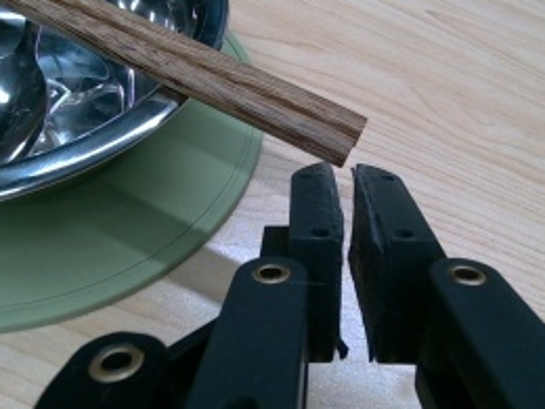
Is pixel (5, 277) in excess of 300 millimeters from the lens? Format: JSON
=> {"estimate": false}
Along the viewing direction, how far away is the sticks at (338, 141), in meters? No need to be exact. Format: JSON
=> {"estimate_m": 0.09}
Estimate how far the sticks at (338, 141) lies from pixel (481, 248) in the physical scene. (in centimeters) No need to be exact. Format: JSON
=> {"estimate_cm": 10}
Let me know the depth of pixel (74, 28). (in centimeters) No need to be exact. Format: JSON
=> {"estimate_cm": 10}
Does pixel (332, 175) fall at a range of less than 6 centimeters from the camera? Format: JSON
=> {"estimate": false}
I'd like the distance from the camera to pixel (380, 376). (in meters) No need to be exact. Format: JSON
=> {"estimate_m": 0.13}
